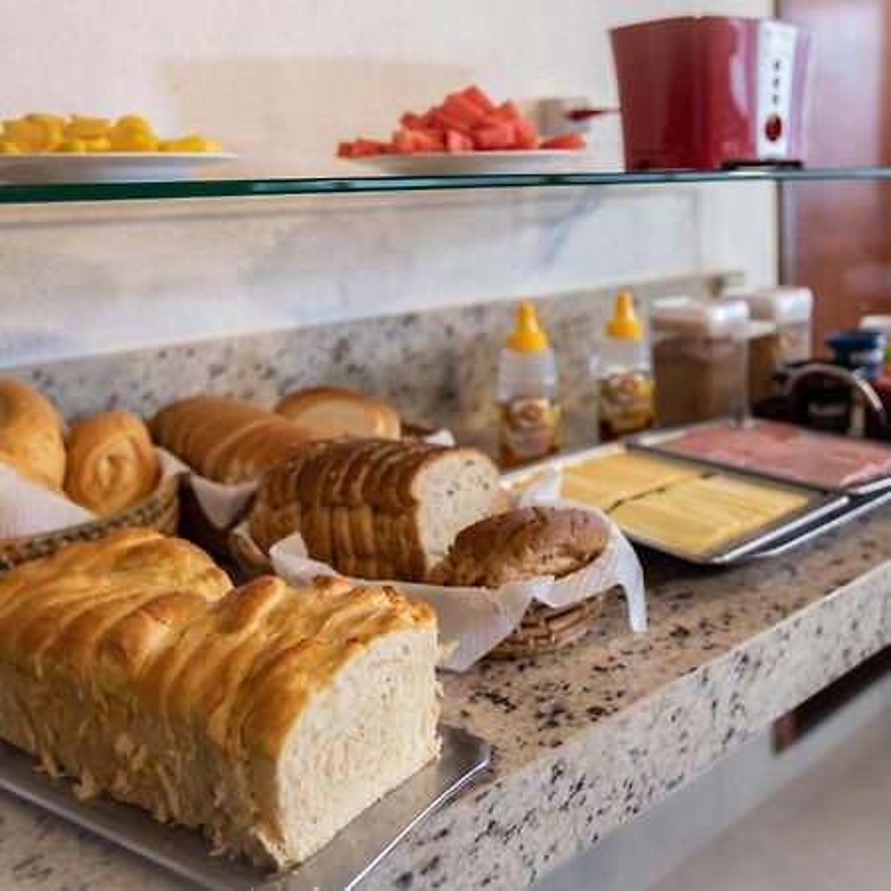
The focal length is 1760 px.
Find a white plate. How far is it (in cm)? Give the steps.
Pixel: (480, 163)
Edge pixels: (351, 159), (589, 159)
Size in the image = 589 − 351 = 238 px
Actual size ≈ 23.2 cm
Distance = focal length × actual size ÷ size in the image = 1760 × 23.2 ÷ 238 = 171.6 cm
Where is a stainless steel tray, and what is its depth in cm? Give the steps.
Pixel: (731, 547)
Edge pixels: (509, 472), (842, 507)
Size in the image = √((842 − 509)² + (507 − 472)²) = 335 px
Actual size ≈ 31.6 cm
Distance = focal length × actual size ÷ size in the image = 1760 × 31.6 ÷ 335 = 166.0 cm
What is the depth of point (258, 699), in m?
1.195
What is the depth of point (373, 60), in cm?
198.5
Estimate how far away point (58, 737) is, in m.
1.308
